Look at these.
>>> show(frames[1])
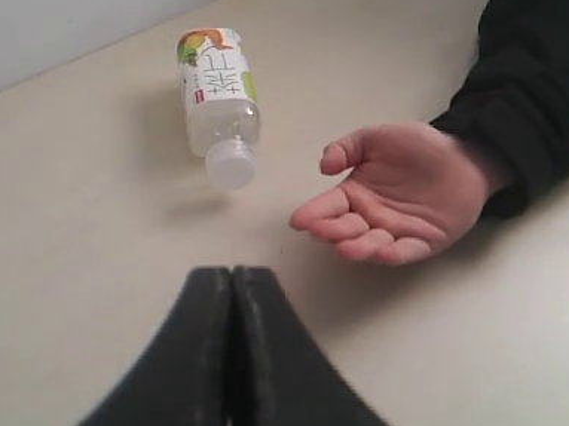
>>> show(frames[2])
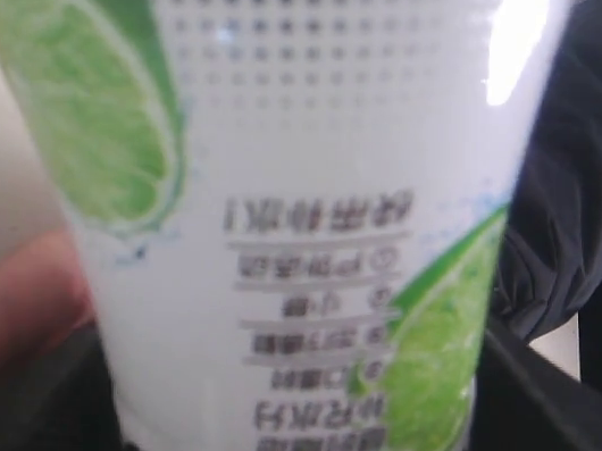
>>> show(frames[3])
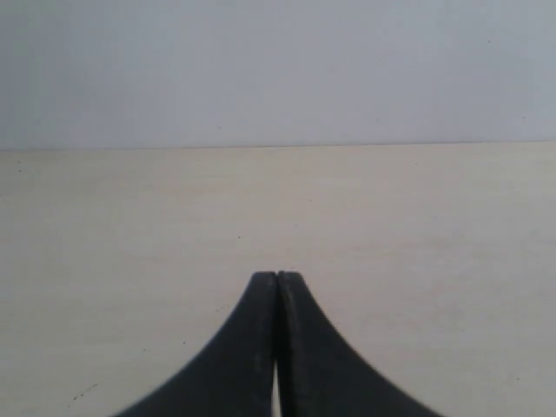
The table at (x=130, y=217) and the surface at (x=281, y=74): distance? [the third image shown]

Roughly 0.305m.

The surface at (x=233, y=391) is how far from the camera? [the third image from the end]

It's roughly 0.105m from the lens.

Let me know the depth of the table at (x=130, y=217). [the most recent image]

Estimated at 0.510m.

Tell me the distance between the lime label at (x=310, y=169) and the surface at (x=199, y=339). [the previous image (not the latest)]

Roughly 0.025m in a straight line.

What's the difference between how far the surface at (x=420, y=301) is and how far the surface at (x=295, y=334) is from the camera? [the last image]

I'd say 0.311m.

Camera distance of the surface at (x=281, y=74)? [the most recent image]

0.642m from the camera.

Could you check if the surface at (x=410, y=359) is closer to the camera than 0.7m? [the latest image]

Yes

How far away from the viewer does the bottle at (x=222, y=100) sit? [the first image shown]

That's 0.583m.

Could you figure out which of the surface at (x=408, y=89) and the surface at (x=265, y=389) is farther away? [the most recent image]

The surface at (x=408, y=89) is deeper.

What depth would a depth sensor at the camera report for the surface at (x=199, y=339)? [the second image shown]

About 0.066m.

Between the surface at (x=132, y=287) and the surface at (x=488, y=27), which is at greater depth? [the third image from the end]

The surface at (x=488, y=27) is the more distant one.

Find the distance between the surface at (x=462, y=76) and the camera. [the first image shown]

It's roughly 0.736m from the lens.

